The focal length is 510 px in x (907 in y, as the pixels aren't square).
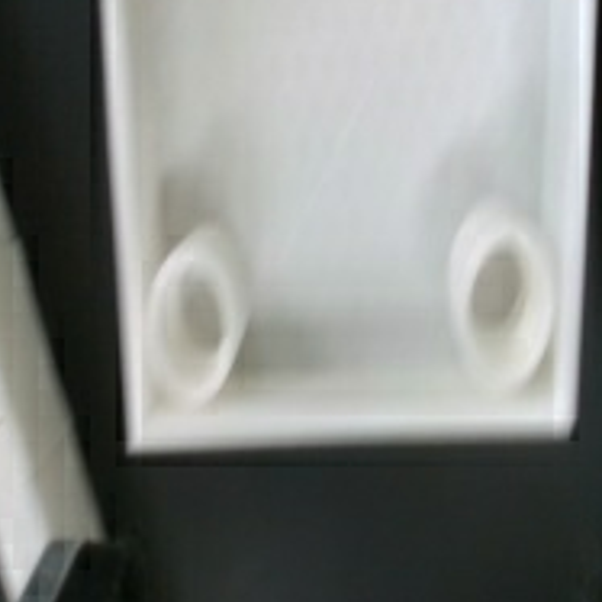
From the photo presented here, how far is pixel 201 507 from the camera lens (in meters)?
0.232

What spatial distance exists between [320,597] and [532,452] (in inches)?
3.95

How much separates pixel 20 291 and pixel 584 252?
230mm

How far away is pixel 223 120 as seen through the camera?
0.682 ft

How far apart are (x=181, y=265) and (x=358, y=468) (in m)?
0.090

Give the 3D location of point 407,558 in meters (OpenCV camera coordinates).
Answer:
(0.048, 0.065, 0.225)

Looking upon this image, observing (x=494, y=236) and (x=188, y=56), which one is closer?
(x=494, y=236)

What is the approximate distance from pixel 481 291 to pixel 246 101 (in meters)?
0.104

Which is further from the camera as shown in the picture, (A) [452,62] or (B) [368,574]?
(B) [368,574]

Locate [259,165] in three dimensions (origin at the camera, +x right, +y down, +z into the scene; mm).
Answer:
(-17, -31, 208)

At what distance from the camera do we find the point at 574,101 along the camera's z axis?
18.2 centimetres

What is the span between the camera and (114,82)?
19.0cm

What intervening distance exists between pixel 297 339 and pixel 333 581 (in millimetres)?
66

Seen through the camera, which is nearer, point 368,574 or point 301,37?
point 301,37

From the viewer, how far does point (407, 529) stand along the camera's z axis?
0.223 metres

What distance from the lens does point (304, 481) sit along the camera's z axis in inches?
8.86

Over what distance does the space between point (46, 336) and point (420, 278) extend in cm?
16.2

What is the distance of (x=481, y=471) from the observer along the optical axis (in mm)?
216

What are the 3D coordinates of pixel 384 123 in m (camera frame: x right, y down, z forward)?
(0.033, -0.040, 0.201)

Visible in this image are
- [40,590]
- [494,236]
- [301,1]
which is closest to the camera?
[40,590]

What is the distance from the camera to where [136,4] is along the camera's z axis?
0.208 m

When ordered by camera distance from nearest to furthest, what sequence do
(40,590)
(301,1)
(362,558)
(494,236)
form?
(40,590) → (494,236) → (301,1) → (362,558)

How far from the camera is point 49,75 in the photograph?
214 millimetres
